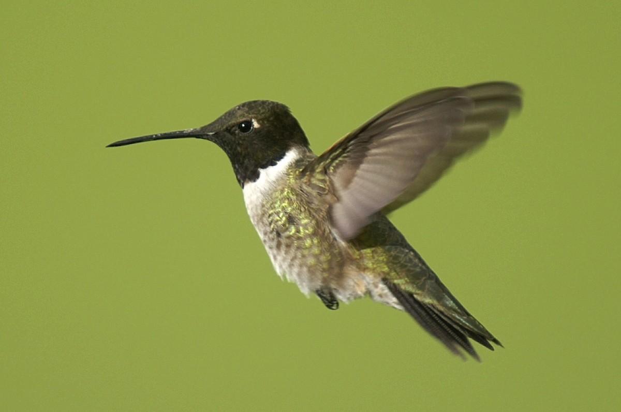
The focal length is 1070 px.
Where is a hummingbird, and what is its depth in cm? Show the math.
Position in the image: (359, 197)
Edge pixels: (111, 144), (499, 343)
Size in the image = √((499 − 111)² + (343 − 144)²) = 436 px
Physical size ≈ 8.2 cm
Depth = focal length × physical size ÷ size in the image = 1070 × 8.2 ÷ 436 = 20.1 cm
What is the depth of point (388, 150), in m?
0.18
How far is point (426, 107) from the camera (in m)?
0.18
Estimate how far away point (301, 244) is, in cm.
20.1
